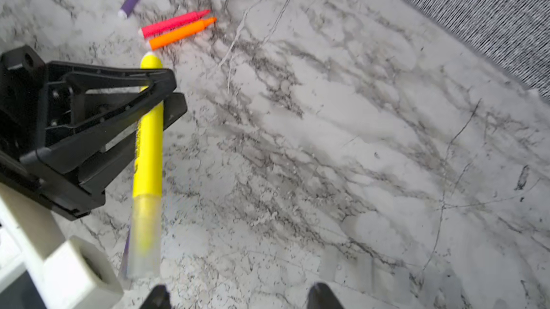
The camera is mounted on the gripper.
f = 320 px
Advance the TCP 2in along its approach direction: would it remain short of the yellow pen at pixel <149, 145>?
Yep
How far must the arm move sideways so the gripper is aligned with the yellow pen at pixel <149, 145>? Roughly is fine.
Left 2in
